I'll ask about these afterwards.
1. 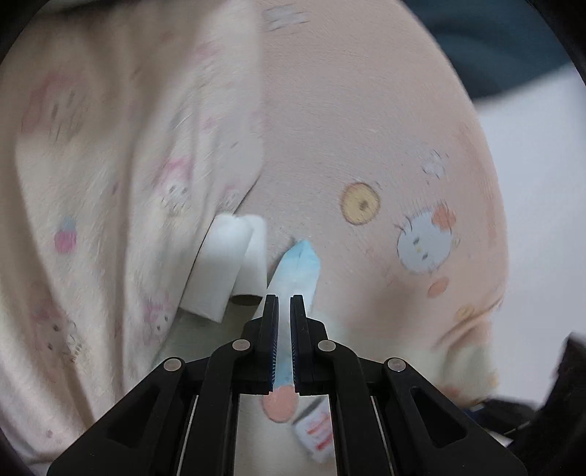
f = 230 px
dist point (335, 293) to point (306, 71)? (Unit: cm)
32.5 cm
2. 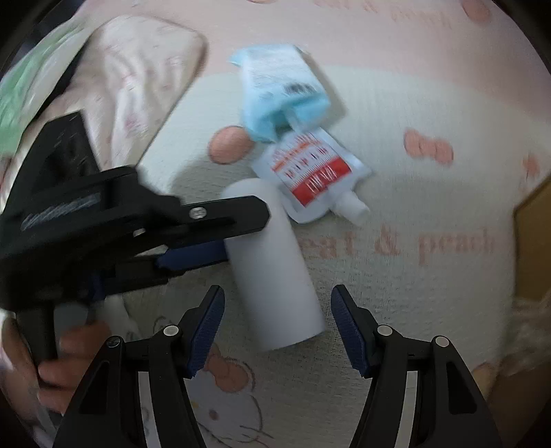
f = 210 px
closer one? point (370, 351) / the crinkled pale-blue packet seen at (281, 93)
point (370, 351)
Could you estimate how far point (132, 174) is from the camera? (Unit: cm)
9.1 cm
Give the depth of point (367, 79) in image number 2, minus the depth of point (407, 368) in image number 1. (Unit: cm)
12.0 cm
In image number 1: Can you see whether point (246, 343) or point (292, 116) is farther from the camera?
point (292, 116)
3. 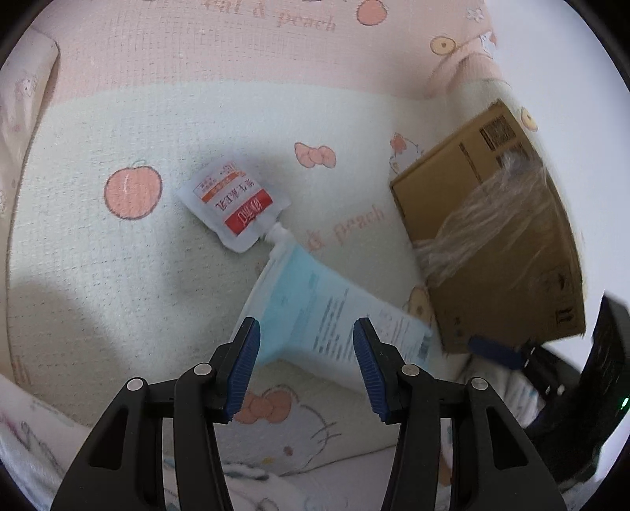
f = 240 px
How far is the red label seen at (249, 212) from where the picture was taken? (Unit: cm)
19.3 cm
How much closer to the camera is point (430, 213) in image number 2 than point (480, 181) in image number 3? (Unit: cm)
5.5 cm
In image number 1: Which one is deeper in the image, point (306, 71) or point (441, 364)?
point (441, 364)
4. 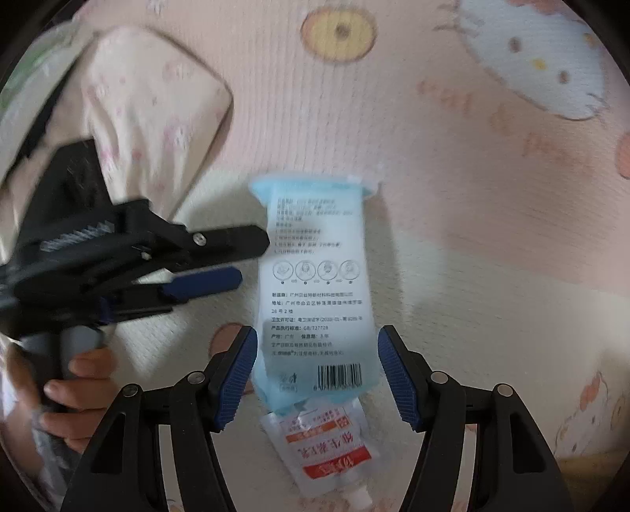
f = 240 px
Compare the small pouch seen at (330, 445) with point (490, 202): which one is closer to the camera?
the small pouch seen at (330, 445)
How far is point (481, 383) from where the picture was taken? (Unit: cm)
15.9 cm
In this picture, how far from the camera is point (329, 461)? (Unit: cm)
13.1 cm
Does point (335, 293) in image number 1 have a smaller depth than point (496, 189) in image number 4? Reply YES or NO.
NO
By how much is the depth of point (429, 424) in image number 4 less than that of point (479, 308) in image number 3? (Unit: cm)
16.0 cm
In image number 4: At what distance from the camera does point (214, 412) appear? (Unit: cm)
6.3 cm
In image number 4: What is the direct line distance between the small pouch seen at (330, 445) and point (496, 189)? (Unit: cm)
26.0 cm
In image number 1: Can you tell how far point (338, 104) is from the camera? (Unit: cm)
24.6 cm
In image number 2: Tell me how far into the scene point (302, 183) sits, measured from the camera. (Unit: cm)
15.2 cm
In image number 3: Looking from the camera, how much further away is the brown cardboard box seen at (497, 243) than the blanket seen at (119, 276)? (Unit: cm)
5.0 cm
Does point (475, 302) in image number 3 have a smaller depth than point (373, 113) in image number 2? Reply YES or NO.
NO
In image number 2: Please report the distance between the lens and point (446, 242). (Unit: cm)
12.4 cm
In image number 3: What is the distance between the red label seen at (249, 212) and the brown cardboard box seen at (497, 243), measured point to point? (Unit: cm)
23.5 cm
